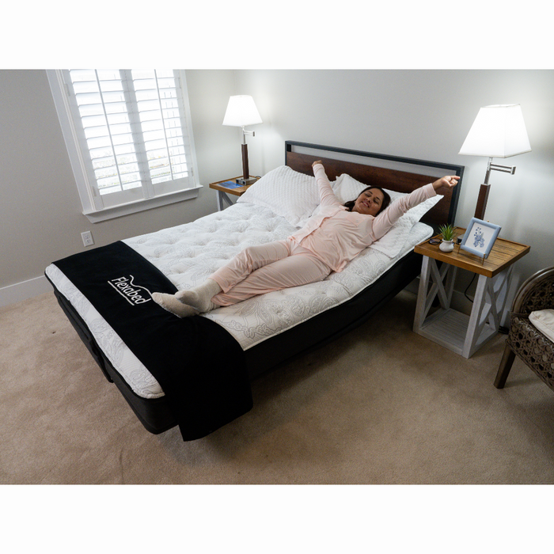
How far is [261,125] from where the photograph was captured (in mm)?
3400

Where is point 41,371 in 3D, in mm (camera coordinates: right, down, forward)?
(-1310, 526, 2098)

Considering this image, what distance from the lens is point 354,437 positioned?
1677 millimetres

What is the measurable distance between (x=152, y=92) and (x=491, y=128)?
2399 mm

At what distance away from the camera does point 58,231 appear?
2.79m

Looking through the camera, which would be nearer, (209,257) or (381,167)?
(209,257)

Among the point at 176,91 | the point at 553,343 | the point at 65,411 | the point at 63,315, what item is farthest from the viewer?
the point at 176,91

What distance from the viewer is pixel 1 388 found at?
1992mm

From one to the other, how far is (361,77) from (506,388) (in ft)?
6.87

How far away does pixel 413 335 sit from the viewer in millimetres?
2303

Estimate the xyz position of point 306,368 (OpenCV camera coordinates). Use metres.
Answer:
(0.16, 0.50, 2.07)

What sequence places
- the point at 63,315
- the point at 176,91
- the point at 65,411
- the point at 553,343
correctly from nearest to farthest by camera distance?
the point at 553,343 < the point at 65,411 < the point at 63,315 < the point at 176,91

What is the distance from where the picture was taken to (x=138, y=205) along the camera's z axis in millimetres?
3123

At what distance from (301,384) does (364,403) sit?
1.09 ft

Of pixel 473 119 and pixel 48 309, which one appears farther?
pixel 48 309

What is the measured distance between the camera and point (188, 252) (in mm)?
2186

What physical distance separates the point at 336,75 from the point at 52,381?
2645mm

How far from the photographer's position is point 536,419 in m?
1.74

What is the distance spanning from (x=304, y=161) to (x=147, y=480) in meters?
2.48

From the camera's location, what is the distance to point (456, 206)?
2330 mm

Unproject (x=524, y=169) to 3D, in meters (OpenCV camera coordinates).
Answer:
(1.32, -0.57, 2.01)

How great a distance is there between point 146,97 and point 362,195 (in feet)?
6.08

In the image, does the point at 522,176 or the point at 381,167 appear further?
the point at 381,167
